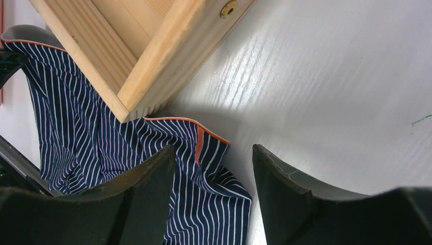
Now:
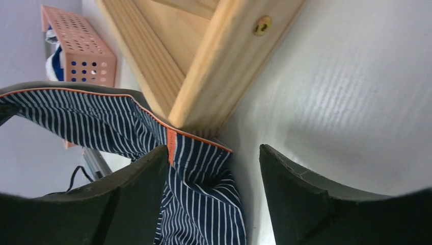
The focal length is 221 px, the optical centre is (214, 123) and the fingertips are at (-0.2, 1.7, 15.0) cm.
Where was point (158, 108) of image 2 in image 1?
[103, 83]
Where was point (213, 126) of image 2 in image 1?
[164, 101]
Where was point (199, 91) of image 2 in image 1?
[161, 70]
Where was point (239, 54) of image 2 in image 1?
[203, 34]
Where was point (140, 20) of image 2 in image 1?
out of view
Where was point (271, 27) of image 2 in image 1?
[235, 10]
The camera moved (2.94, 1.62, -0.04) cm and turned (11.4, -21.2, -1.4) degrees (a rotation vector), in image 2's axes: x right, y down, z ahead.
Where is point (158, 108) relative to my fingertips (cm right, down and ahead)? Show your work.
Same point in image 1: (103, 83)
Lens distortion: small
Without the rotation = (103, 83) rotated by (-11.4, 21.2, 1.4) degrees = (194, 128)
Shift in x = 194 - 158 = 36 px
Pixels from centre = 194 - 214 = -20 px
Depth = (focal length * move right - pixels from centre * move ahead) / shift = (221 * 2.94 - (-20) * (-0.04)) / 36 = (649.74 - 0.8) / 36 = 648.94 / 36 = 18.0 cm
Right of the camera = (x - centre x) * depth / focal length = (158 - 214) * 18.0 / 221 = -4.6 cm
Down from the camera = (y - centre y) * depth / focal length = (108 - 123) * 18.0 / 221 = -1.2 cm
From the fingertips = (right, down, depth) - fingertips = (-4.6, -1.2, 18.0) - (-0.2, 1.7, 15.0) = (-4.4, -2.9, 3.0) cm
Would closing now pinch that exact spot? no
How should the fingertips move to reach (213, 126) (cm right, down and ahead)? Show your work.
Same point in image 1: (164, 101)
Lens distortion: small
Without the rotation = (164, 101) rotated by (-11.4, 21.2, 1.4) degrees = (247, 145)
Shift in x = 247 - 213 = 34 px
Pixels from centre = 247 - 214 = 33 px
Depth = (focal length * move right - pixels from centre * move ahead) / shift = (221 * 2.94 - 33 * (-0.04)) / 34 = (649.74 - (-1.32)) / 34 = 651.06 / 34 = 19.1 cm
Right of the camera = (x - centre x) * depth / focal length = (213 - 214) * 19.1 / 221 = -0.1 cm
Down from the camera = (y - centre y) * depth / focal length = (126 - 123) * 19.1 / 221 = 0.3 cm
From the fingertips = (right, down, depth) - fingertips = (-0.1, 0.3, 19.1) - (-0.2, 1.7, 15.0) = (0.1, -1.4, 4.1) cm
Would closing now pinch that exact spot? no
